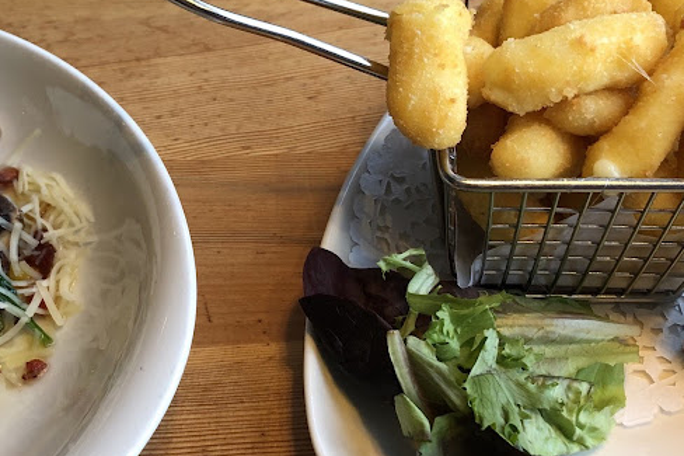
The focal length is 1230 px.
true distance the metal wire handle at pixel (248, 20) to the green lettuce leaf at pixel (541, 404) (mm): 175
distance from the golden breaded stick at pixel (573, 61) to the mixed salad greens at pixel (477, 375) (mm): 116
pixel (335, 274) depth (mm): 478
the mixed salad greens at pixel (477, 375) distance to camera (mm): 430
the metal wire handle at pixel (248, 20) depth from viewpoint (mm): 454
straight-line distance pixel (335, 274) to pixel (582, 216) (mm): 95
